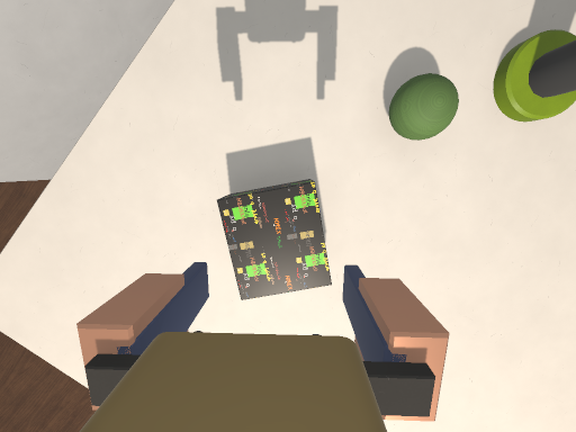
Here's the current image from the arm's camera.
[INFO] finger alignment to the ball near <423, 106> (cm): 13.3 right and 12.1 up
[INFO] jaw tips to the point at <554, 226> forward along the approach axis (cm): 18.5
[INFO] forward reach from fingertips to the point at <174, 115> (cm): 17.4
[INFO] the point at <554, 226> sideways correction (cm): 34.9 right
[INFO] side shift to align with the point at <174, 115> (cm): 13.2 left
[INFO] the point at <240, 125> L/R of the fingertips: left
